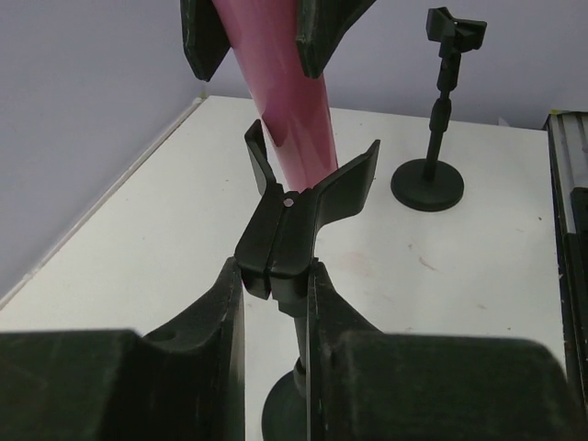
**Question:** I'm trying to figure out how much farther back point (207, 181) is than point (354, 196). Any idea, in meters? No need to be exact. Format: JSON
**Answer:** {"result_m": 0.47}

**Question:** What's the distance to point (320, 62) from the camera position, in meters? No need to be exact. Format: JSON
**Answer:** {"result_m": 0.12}

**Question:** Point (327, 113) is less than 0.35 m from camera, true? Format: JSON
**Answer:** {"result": true}

